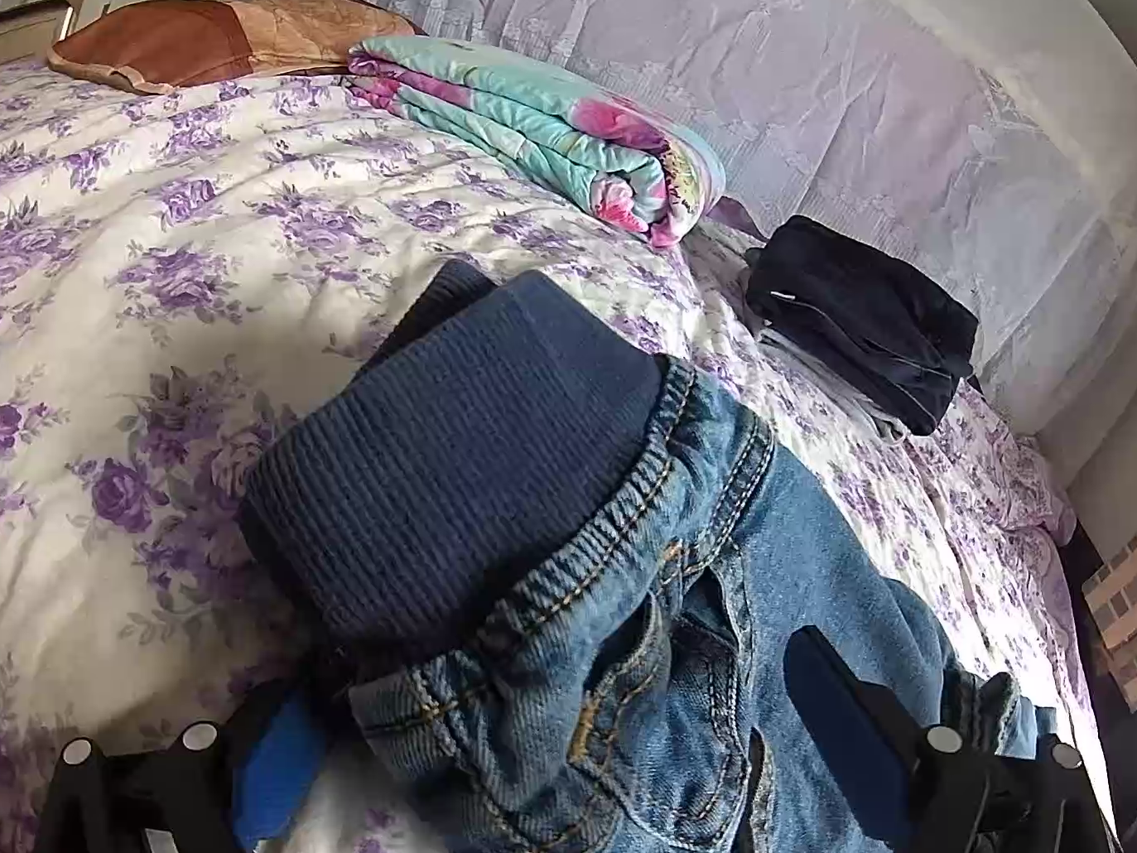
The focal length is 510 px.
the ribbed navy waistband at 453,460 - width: 4 centimeters
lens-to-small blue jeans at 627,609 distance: 8 centimeters
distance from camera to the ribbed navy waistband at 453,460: 7 centimeters
